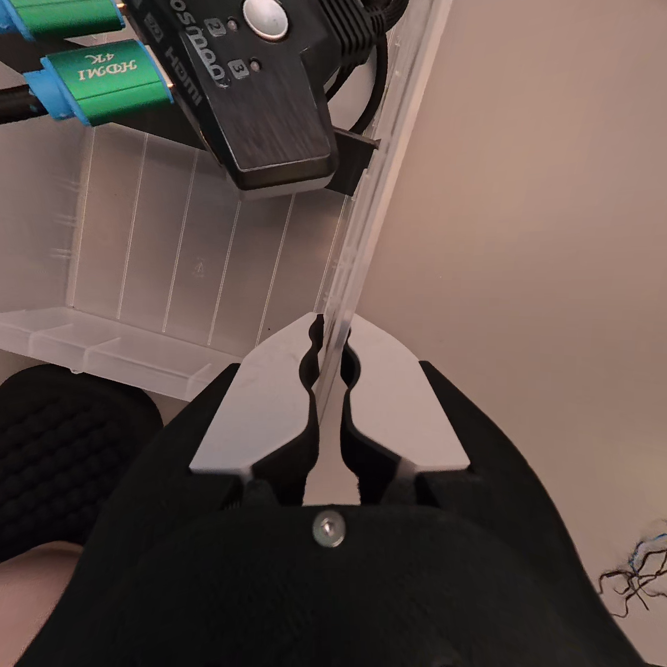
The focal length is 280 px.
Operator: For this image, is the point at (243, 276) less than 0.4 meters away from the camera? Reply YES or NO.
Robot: YES.
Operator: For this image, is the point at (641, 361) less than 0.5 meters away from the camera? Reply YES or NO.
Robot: YES.
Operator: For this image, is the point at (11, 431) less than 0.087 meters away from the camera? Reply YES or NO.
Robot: NO.
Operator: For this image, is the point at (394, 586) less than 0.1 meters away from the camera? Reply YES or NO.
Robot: YES.
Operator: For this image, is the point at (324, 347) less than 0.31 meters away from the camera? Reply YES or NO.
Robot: YES.
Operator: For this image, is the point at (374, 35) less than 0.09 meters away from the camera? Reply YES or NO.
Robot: NO.
